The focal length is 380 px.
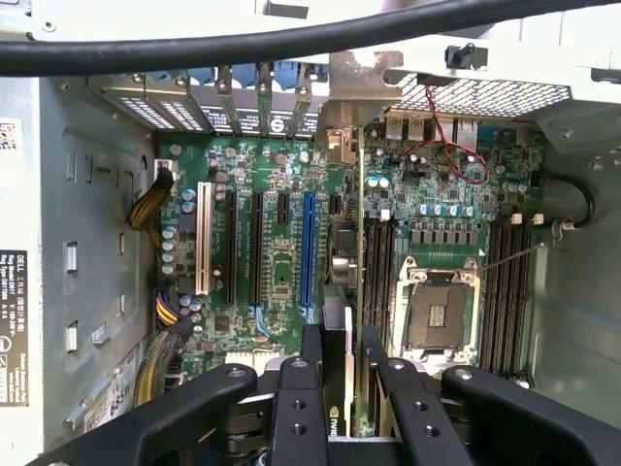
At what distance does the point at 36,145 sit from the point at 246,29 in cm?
9.4

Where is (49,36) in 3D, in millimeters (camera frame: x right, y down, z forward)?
(-98, -76, 142)

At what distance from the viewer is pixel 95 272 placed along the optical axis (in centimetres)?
20.4

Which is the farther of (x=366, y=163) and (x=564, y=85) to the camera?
(x=366, y=163)

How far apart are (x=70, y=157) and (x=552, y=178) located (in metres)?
0.34

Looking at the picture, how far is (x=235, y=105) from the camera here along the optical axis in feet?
0.70

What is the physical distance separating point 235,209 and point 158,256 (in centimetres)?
7.5

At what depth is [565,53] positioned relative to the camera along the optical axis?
168 millimetres

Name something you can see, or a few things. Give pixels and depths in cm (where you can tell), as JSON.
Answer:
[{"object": "gpu", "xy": [340, 271]}, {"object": "CPU socket", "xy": [437, 311], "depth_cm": 32.9}]

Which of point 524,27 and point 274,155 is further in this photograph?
point 524,27

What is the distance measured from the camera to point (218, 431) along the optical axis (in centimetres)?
9.6

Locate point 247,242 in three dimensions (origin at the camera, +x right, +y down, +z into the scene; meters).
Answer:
(-0.050, 0.004, 0.306)

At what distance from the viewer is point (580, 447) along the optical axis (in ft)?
0.24

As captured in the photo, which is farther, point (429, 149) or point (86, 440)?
point (429, 149)

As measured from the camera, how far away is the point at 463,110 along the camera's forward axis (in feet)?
0.89

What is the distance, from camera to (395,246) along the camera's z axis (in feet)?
1.05

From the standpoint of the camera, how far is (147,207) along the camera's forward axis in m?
0.23

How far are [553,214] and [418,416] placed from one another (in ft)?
1.01
